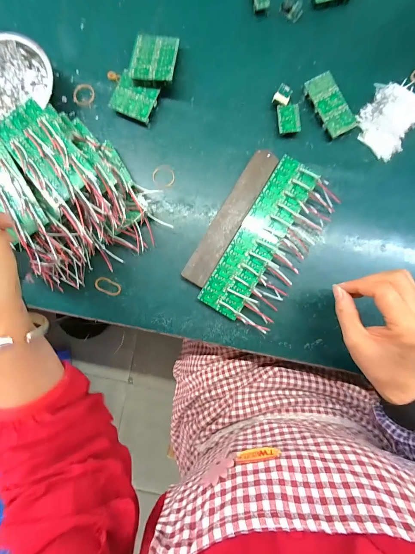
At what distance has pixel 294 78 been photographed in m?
0.364

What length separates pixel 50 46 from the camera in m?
0.366

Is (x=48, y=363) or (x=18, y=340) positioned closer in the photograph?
(x=18, y=340)

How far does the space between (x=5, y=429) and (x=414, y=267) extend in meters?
0.500

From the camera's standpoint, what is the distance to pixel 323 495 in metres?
0.199

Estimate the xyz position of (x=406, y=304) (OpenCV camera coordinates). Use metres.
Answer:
(0.186, 0.026, 0.240)

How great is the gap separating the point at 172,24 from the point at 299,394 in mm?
569

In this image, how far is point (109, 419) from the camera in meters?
0.329

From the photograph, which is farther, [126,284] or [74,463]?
[126,284]

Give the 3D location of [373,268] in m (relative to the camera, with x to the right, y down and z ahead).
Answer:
(0.229, -0.012, 0.353)

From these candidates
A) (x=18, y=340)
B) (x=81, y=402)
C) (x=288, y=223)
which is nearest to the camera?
(x=18, y=340)

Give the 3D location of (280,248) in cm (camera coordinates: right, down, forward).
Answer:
(9.7, -3.7, 34.0)

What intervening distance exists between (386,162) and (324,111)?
0.112m

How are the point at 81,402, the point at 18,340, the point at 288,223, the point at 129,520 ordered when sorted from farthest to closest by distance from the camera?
1. the point at 288,223
2. the point at 81,402
3. the point at 129,520
4. the point at 18,340

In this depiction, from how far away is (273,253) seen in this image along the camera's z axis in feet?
1.114

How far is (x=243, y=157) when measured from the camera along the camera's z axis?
1.174 ft

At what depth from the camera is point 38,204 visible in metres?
0.267

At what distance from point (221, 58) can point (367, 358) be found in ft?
1.399

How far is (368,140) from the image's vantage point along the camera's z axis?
35.9 cm

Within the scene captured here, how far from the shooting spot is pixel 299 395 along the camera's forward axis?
396 mm

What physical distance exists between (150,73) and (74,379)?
0.390m

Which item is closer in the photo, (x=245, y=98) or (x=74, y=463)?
(x=74, y=463)

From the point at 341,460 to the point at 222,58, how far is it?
0.495 m
